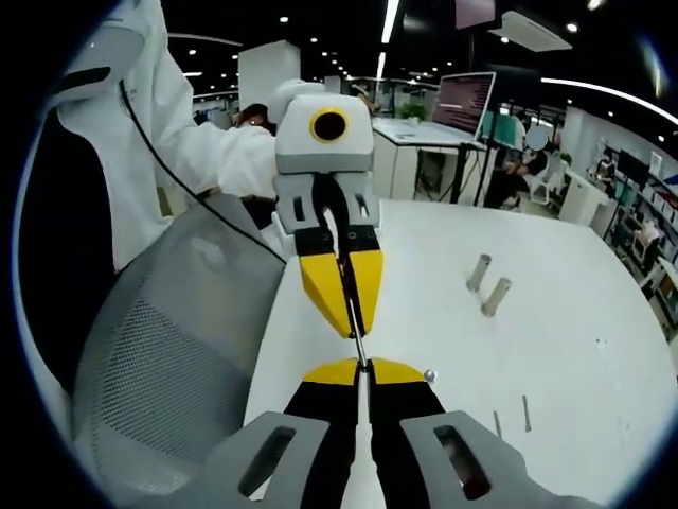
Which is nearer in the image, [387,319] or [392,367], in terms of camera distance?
[392,367]

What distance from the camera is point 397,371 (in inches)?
3.61

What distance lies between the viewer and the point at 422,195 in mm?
2350

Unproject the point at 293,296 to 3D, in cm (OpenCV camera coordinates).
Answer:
(-8.7, 5.4, 32.0)

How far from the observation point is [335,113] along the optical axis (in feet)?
0.43

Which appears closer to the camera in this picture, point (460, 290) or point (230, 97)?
point (460, 290)

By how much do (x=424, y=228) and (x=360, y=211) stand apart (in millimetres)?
352

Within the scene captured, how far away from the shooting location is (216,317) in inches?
9.40

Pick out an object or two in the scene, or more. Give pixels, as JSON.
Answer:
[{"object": "cotter pin", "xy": [358, 340]}]

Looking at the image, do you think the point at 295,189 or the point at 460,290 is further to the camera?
the point at 460,290

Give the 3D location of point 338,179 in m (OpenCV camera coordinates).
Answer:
(-0.011, -0.063, 0.168)

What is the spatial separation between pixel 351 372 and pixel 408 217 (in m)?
0.46

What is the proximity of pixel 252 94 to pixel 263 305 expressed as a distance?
4870 millimetres

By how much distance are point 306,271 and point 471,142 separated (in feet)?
2.02

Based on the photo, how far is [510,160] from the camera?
192.3 cm

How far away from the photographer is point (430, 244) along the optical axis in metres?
0.42

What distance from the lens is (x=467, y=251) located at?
0.41 m

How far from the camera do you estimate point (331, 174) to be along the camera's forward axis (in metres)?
0.17
